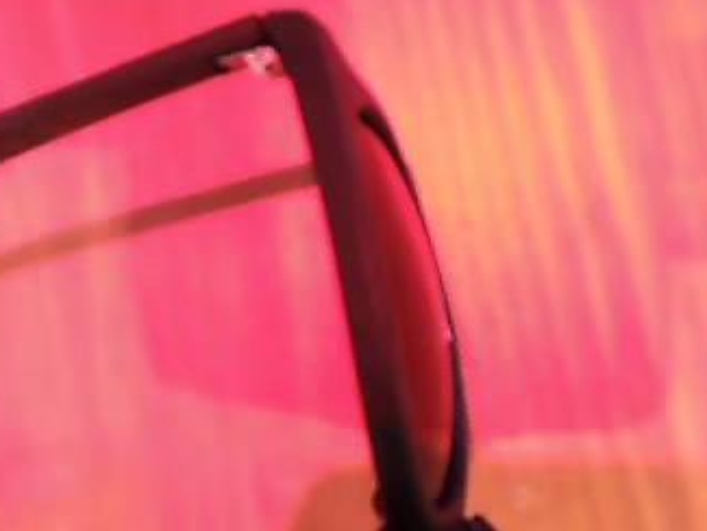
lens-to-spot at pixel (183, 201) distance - 0.161 metres.
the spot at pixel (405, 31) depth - 0.155 metres.
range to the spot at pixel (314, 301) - 0.157 metres.
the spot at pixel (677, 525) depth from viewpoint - 0.146 metres.
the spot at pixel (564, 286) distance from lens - 0.150 metres.
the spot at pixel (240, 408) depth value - 0.158 metres.
